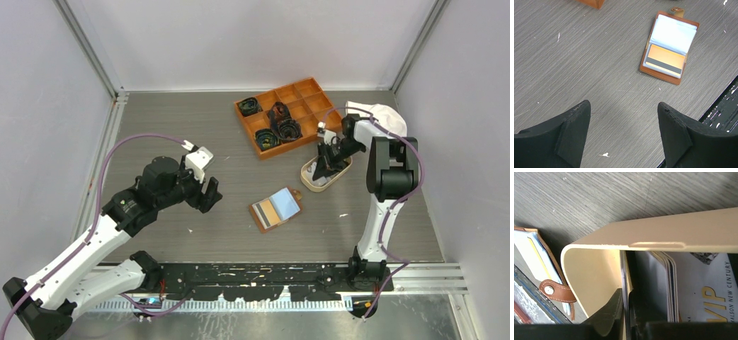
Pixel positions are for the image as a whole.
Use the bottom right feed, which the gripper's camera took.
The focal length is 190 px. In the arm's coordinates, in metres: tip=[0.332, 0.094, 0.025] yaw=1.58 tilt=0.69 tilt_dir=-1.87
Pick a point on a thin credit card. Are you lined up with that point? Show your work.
Thin credit card: at (625, 272)
Spot straight below the gripper: (639, 280)
Gap right in the picture ≈ 0.012 m (as if seen from straight overhead; perspective puts the point's pixel left of the landing spot)
Gap up in the picture ≈ 0.037 m
Picture right, in the arm's axes = (cos(yaw), sin(yaw)) = (cos(1.58), sin(1.58)) = (-0.009, 1.000)
Picture up, in the arm's axes = (-sin(yaw), cos(yaw)) = (-1.000, -0.009)
Move = gap right × picture right + gap up × picture up = 0.012 × (-0.009, 1.000) + 0.037 × (-1.000, -0.009) = (-0.037, 0.012) m
Target = tip + move = (0.332, 0.094) + (-0.037, 0.012) = (0.295, 0.106) m
Length of the move = √((-0.037)² + 0.012²) = 0.039 m
Lined up (within 0.02 m)? 0.039 ≥ 0.02, so no
